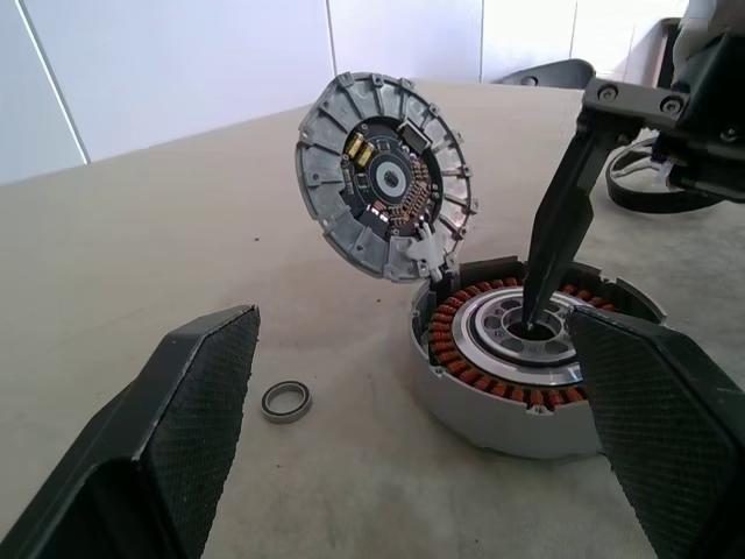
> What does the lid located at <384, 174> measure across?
0.080 m.
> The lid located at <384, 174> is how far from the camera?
0.174 m.
